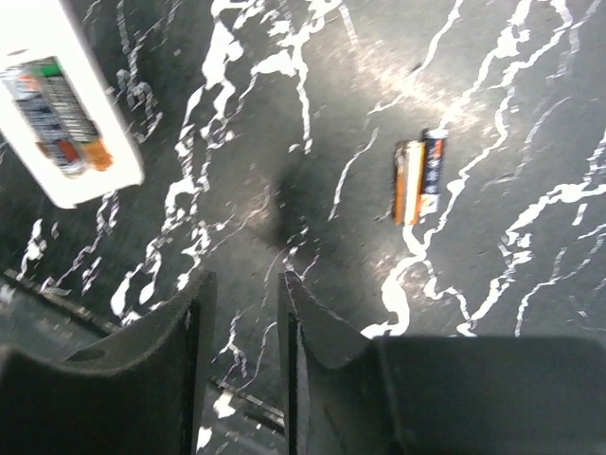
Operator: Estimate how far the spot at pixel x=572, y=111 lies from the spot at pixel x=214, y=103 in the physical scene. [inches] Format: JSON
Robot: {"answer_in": 7.0}
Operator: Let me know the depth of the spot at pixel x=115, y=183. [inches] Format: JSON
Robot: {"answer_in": 6.3}
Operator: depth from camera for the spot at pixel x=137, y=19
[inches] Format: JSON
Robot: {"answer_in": 8.2}
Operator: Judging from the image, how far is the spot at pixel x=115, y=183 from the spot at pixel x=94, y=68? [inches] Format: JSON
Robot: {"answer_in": 1.8}
